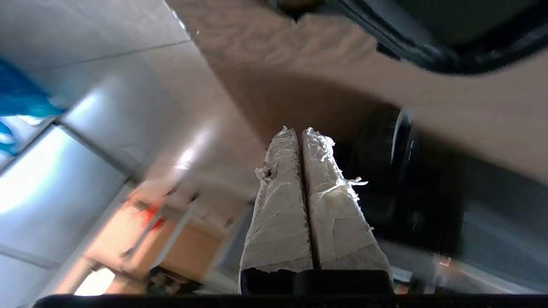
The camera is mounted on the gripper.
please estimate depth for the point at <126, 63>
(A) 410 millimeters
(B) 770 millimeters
B
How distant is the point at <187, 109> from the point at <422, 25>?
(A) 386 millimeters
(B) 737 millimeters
B
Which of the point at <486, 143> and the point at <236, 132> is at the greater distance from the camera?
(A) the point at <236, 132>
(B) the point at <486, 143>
A
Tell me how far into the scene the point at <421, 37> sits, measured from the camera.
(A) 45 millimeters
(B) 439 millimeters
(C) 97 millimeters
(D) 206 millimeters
D
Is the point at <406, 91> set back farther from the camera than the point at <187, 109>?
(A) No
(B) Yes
A
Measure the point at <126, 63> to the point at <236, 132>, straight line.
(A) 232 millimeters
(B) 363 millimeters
B
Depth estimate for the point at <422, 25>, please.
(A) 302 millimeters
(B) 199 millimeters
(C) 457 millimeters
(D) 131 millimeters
B
